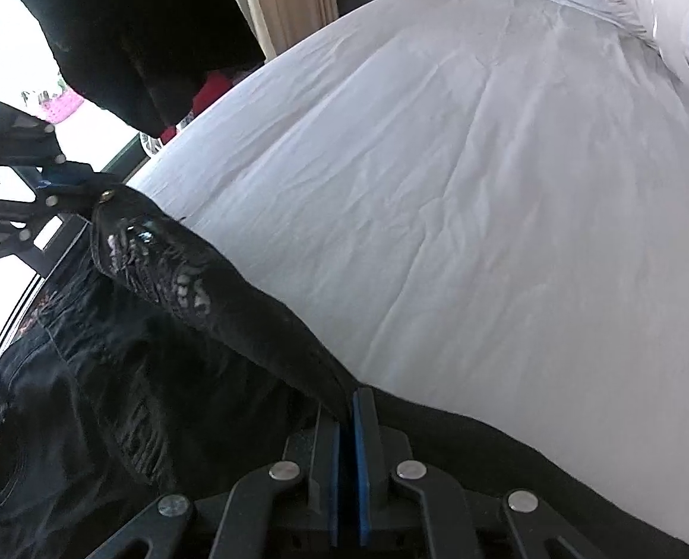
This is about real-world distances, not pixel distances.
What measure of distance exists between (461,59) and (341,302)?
33.8 centimetres

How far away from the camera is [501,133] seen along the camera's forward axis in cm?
28.1

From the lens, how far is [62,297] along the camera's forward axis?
242 millimetres

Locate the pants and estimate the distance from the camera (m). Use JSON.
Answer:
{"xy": [201, 285], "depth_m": 0.129}

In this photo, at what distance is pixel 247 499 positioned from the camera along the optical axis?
6.3 centimetres

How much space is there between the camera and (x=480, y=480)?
138mm

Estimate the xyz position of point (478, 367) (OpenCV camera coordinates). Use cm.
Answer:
(7.2, 4.6, 18.4)

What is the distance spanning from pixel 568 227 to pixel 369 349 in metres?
0.168

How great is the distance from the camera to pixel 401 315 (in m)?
0.213

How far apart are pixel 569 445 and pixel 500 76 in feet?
1.209

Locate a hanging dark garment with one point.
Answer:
(134,12)

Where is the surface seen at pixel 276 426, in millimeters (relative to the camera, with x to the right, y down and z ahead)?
(-35, 75, 175)

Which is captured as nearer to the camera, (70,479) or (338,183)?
(70,479)

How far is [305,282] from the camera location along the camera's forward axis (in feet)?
0.813

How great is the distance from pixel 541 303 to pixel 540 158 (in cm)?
14.0

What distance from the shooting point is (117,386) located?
0.193 m

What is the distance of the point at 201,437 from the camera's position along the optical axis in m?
0.175

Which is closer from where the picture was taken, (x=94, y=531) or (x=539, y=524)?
(x=539, y=524)

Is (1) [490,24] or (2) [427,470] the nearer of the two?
(2) [427,470]
